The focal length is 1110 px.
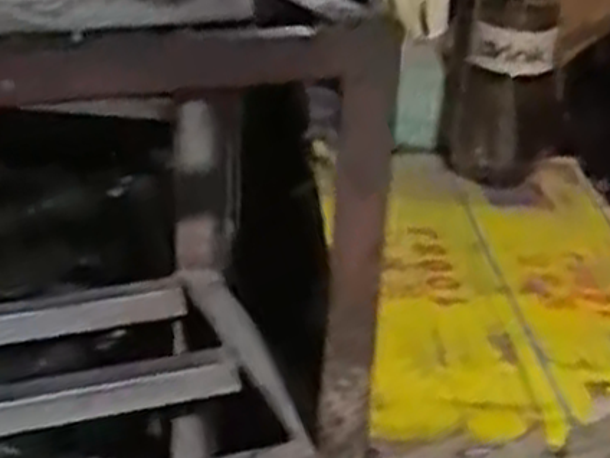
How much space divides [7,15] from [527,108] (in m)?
0.538

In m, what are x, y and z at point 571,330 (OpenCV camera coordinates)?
(0.168, 0.064, 0.712)

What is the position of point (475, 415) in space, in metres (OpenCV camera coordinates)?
(0.093, 0.102, 0.614)

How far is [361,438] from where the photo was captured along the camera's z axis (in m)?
0.555

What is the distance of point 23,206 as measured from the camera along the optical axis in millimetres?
1172

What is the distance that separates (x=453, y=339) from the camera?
69.0cm

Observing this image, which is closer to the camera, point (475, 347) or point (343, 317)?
point (343, 317)

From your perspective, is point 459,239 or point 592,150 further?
point 592,150

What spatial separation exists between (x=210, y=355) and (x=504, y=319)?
0.648 feet

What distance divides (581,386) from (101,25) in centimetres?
34.0

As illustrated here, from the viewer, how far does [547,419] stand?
0.618 m

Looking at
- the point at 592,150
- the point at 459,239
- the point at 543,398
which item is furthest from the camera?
the point at 592,150

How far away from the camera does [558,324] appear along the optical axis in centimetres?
71.9

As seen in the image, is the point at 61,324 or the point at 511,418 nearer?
the point at 511,418

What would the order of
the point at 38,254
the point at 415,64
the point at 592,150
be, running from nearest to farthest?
the point at 415,64 → the point at 592,150 → the point at 38,254

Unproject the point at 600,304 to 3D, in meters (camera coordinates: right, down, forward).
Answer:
(0.199, 0.051, 0.761)

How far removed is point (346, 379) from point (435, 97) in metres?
0.524

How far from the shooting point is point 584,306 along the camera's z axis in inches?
29.65

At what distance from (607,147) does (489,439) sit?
552mm

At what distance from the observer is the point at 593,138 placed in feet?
3.486

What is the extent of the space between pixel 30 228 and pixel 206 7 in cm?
71.4

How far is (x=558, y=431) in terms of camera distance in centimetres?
61.0

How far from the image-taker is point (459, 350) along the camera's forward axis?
2.205ft
